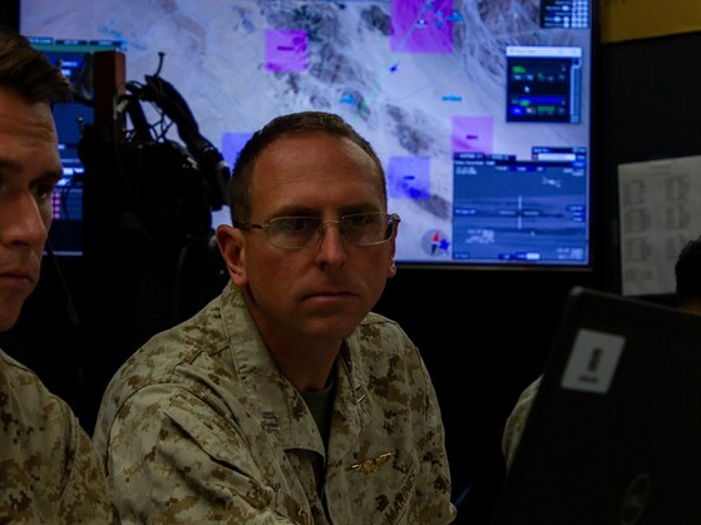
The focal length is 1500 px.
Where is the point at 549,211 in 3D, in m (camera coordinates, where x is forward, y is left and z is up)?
(3.53, -0.46, 0.12)

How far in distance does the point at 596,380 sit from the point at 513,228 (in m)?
2.55

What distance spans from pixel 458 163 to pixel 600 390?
2.55 meters

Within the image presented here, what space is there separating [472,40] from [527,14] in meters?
0.15

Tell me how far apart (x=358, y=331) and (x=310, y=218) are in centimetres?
25

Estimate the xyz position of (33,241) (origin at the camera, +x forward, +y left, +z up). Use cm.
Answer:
(150, 32, 2)

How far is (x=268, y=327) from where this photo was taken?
2017 millimetres

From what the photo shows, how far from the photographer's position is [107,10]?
137 inches

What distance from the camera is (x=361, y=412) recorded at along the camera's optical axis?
2081 mm

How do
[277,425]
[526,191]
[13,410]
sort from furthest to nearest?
[526,191] > [277,425] > [13,410]

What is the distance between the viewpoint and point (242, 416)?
1876 millimetres

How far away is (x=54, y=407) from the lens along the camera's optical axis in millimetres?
1670

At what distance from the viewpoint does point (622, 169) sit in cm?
368

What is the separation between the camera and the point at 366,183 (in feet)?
6.75

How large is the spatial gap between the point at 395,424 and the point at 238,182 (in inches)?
16.2

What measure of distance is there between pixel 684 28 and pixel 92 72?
4.76ft

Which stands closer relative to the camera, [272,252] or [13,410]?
[13,410]

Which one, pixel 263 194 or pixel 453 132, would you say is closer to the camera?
pixel 263 194

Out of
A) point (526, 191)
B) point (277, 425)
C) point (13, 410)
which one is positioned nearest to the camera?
point (13, 410)

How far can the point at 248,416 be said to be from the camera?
189cm

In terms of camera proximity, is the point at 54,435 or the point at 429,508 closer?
the point at 54,435

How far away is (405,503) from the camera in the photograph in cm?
208

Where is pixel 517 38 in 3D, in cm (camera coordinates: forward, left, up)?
(356, -39, 52)
